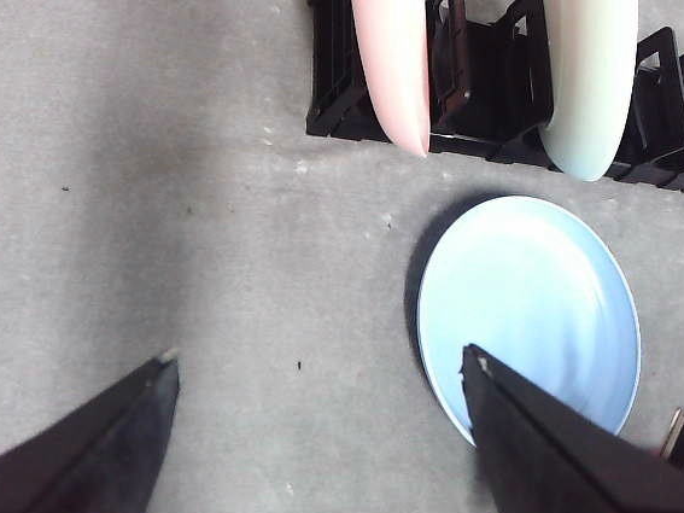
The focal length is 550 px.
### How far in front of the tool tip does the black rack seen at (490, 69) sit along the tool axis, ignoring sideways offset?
About 36.5 centimetres.

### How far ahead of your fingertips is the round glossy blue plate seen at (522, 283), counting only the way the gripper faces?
About 29.3 centimetres.

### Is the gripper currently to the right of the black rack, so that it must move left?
No.

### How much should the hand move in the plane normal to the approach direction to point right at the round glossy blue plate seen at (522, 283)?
Right by 16.0 centimetres, down by 12.1 centimetres.

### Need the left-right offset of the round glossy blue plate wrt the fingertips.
Right by 16.0 centimetres.

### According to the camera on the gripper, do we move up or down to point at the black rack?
Up.

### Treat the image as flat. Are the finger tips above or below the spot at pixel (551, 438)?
Above.

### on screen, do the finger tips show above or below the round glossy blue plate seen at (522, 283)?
Below.

